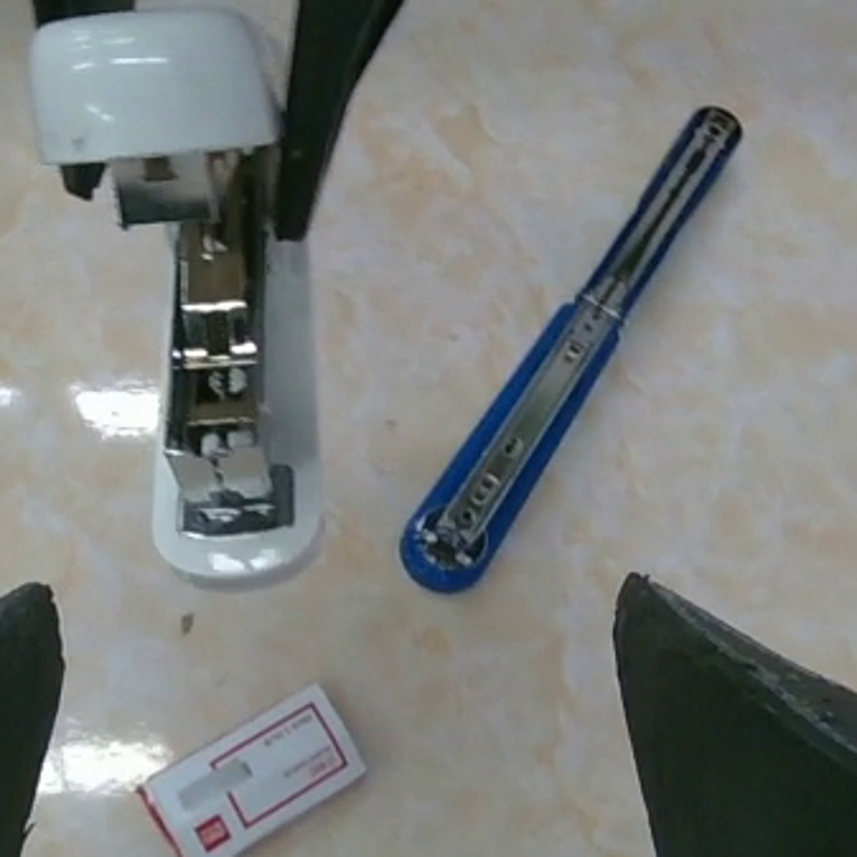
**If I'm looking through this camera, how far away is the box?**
0.353 m

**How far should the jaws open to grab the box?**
0.036 m

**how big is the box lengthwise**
0.071 m

